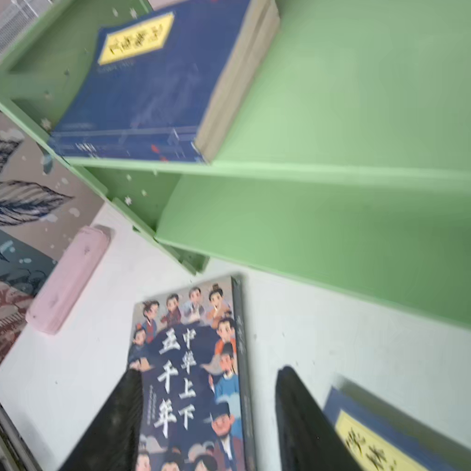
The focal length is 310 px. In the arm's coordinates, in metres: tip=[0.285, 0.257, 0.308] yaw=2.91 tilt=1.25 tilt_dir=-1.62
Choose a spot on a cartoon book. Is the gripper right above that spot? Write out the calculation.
Cartoon book: at (189, 388)
Where the gripper would land: (238, 398)
Gap right in the image ≈ -0.171 m
Gap up in the image ≈ 0.073 m
Image right, in the arm's axes = (cos(yaw), sin(yaw)) = (cos(2.91), sin(2.91)) = (-0.973, 0.230)
Image up, in the arm's axes = (-sin(yaw), cos(yaw)) = (-0.230, -0.973)
Move = gap right × image right + gap up × image up = -0.171 × (-0.973, 0.230) + 0.073 × (-0.230, -0.973) = (0.150, -0.110) m
New position = tip + move = (0.285, 0.257) + (0.150, -0.110) = (0.435, 0.147) m
Length of the move = √(0.150² + (-0.110)²) = 0.186 m
Lined up (within 0.02 m)? 0.186 ≥ 0.02, so no
